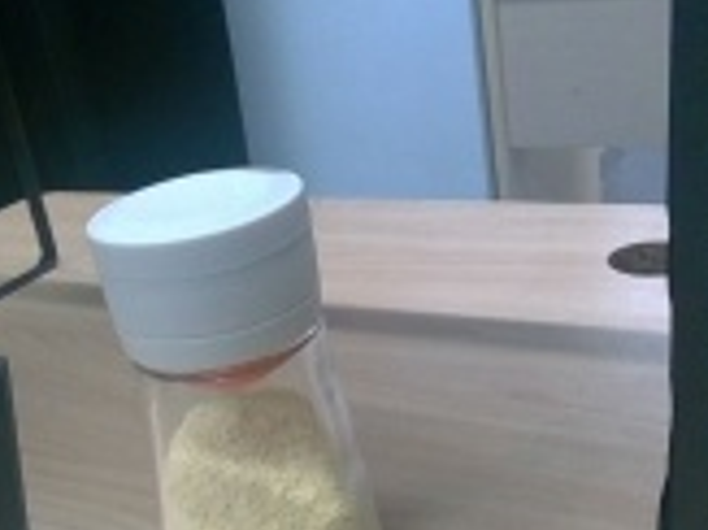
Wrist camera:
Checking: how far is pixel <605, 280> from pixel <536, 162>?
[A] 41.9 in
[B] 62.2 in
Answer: B
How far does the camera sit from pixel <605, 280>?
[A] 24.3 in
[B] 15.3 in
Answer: A
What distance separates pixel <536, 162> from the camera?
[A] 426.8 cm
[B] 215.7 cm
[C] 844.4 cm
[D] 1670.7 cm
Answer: B
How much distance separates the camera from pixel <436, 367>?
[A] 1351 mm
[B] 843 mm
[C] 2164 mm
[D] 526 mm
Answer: D
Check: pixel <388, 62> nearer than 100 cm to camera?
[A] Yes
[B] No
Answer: B
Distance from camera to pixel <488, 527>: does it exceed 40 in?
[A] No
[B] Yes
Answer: A
